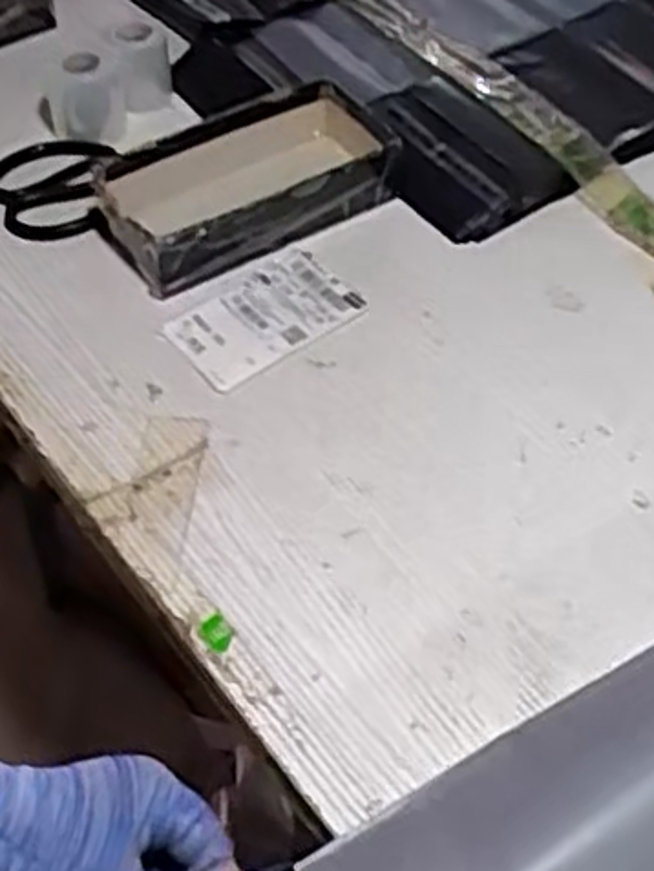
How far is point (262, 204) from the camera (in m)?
0.824
